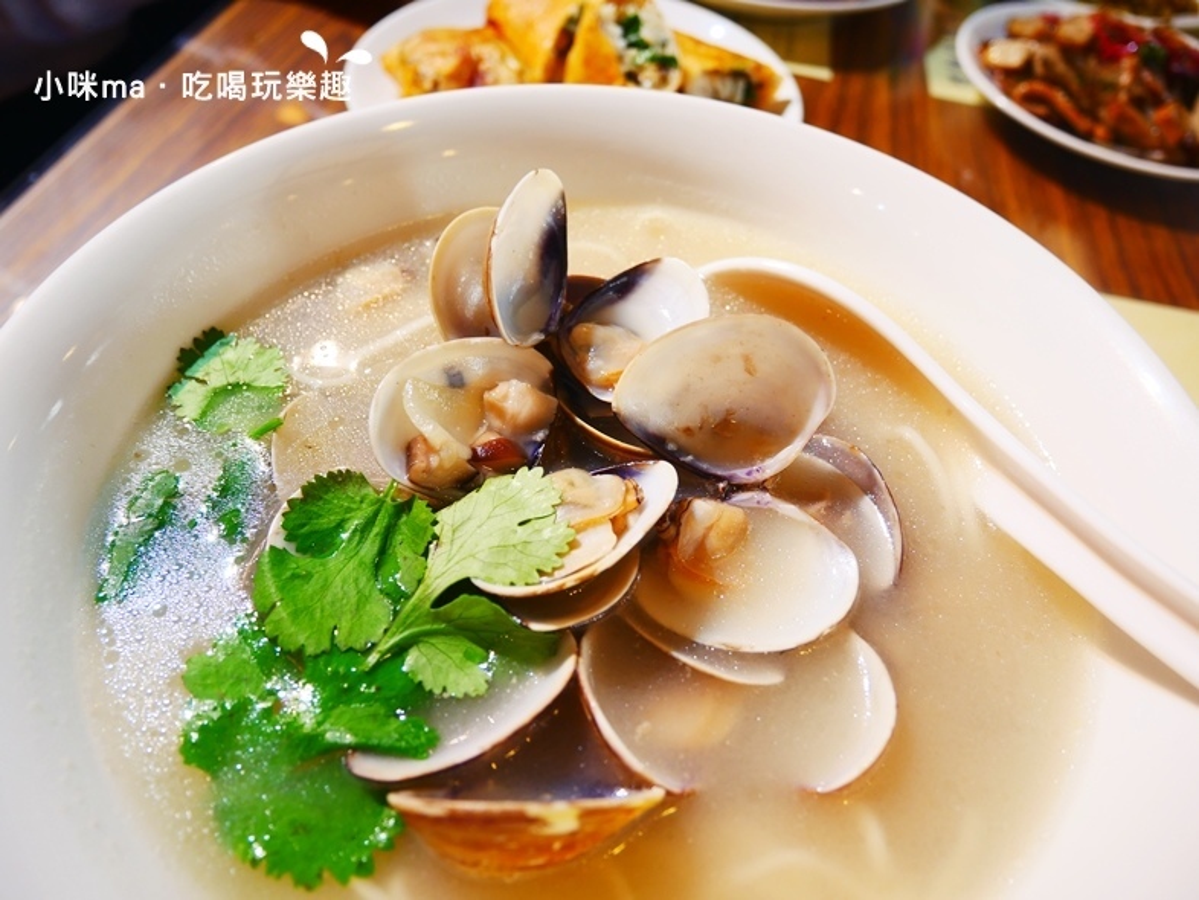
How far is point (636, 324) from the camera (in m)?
0.19
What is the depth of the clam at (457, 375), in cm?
18.0
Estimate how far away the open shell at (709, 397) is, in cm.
17.3
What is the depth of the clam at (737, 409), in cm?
17.3
